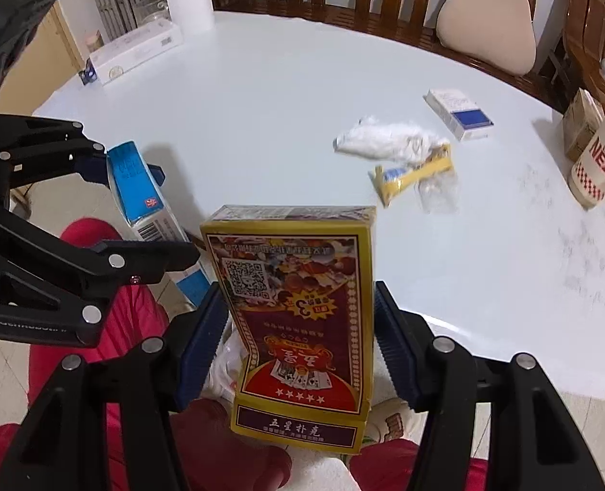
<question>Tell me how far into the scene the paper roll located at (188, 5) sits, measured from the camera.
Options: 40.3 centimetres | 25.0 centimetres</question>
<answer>40.3 centimetres</answer>
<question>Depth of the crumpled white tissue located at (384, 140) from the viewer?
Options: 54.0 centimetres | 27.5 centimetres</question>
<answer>27.5 centimetres</answer>
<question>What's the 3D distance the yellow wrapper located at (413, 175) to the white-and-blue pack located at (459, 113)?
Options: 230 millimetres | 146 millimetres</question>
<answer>146 millimetres</answer>
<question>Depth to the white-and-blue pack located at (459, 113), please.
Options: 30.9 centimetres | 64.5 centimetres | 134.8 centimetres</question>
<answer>30.9 centimetres</answer>
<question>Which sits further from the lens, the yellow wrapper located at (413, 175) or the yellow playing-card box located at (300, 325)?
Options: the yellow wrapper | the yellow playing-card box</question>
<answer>the yellow wrapper</answer>
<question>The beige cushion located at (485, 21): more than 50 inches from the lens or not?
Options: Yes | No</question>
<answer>No</answer>
